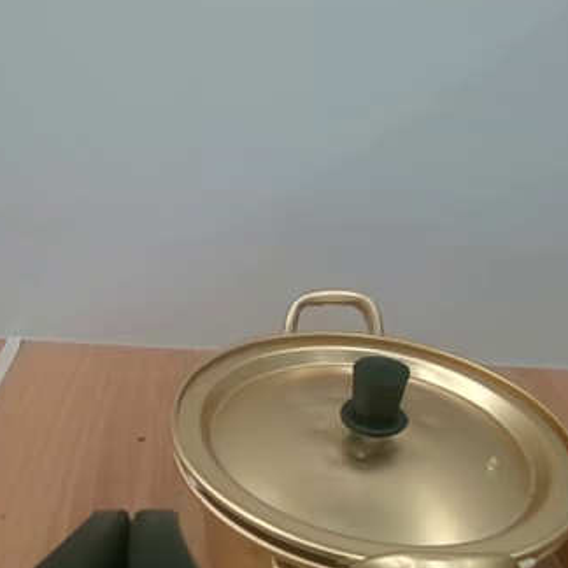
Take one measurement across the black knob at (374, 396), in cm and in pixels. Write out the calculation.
Actual size ≈ 3.4 cm
Edge pixels: (373, 437), (376, 356)
Size in pixels = sqrt((376 - 373)^2 + (437 - 356)^2) = 81 px
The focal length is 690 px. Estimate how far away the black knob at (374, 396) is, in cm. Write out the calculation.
Distance from the camera = focal length * actual size / size in pixels = 690 * 3.4 / 81 = 29.0 cm
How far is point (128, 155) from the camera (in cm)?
43.4
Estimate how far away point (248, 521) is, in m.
0.239
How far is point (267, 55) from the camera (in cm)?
40.1
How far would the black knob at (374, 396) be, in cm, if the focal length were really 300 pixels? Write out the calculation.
Distance from the camera = focal length * actual size / size in pixels = 300 * 3.4 / 81 = 12.6 cm
